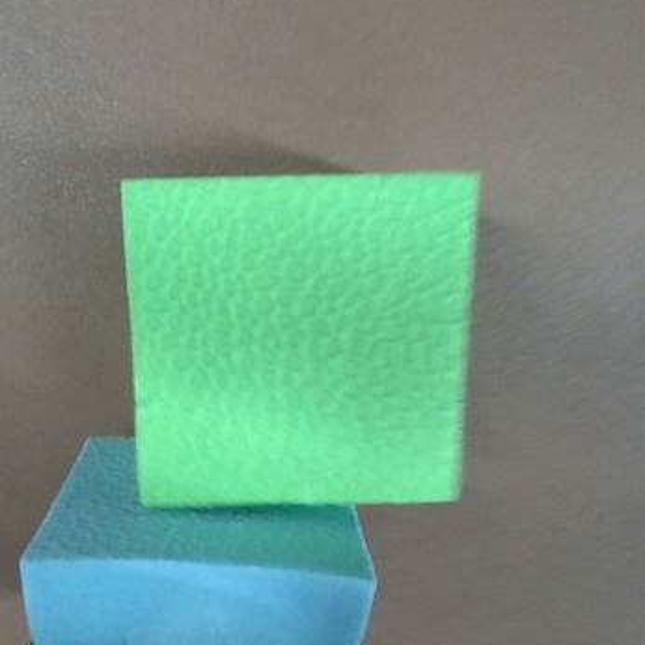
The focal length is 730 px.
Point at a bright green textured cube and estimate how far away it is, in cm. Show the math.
Pixel: (299, 338)
Opposite edges: (131, 343), (468, 337)
Size in pixels = √((468 - 131)² + (343 - 337)²) = 337 px
True size ≈ 5.9 cm
Depth = focal length × true size / size in pixels = 730 × 5.9 / 337 = 12.8 cm
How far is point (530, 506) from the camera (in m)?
0.203
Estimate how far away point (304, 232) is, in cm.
12.2
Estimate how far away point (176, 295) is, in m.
0.125
